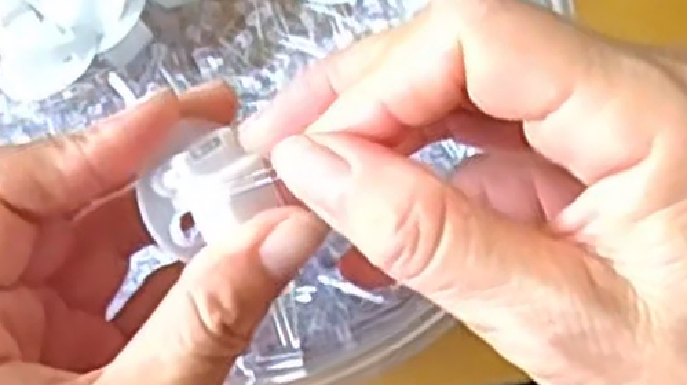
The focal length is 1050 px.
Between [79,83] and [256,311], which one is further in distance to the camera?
[79,83]

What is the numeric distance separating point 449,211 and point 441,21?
3.5 centimetres

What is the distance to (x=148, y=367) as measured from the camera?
0.215 metres

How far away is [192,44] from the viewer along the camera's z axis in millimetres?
338

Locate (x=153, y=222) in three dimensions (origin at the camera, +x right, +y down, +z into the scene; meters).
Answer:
(-0.042, 0.007, 0.230)

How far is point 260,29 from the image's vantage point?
1.131 ft

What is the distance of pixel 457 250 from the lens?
0.647 ft

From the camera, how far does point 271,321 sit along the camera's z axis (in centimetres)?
30.4

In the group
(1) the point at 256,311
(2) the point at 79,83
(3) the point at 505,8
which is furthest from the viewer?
(2) the point at 79,83

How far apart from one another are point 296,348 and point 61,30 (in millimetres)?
120

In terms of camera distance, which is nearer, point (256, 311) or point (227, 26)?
point (256, 311)

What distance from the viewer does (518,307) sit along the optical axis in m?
0.197

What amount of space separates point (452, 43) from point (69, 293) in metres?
0.109

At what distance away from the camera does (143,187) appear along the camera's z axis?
22.8 centimetres

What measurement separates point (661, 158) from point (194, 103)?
10.0 cm

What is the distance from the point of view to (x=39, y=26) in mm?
318

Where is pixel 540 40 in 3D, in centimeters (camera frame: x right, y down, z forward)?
(3.5, -2.8, 19.5)

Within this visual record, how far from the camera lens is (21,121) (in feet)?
1.045

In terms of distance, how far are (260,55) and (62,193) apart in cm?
14.0

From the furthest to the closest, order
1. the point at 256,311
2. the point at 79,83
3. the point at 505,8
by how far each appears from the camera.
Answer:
1. the point at 79,83
2. the point at 256,311
3. the point at 505,8

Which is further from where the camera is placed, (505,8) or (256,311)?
(256,311)

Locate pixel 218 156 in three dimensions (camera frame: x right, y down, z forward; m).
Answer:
(-0.028, -0.008, 0.233)

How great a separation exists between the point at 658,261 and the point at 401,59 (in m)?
0.057
